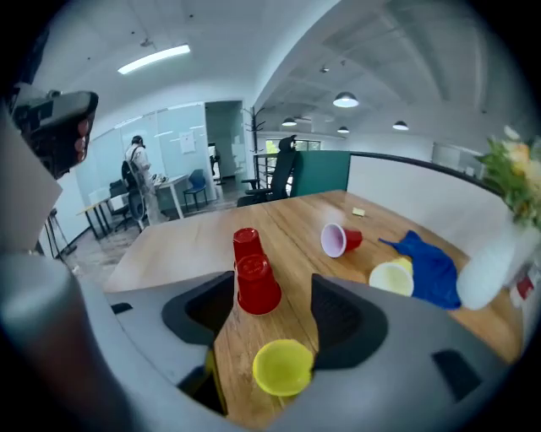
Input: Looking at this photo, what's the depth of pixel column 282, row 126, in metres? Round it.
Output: 4.4
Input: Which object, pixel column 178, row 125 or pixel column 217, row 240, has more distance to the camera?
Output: pixel column 178, row 125
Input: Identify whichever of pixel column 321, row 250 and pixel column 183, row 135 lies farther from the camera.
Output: pixel column 183, row 135
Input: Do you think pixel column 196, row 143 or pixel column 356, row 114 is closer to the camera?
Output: pixel column 196, row 143
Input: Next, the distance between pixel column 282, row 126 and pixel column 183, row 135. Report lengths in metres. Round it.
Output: 3.7
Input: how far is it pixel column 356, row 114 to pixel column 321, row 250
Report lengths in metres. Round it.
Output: 6.6
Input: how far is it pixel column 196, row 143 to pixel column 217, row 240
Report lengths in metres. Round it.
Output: 3.1
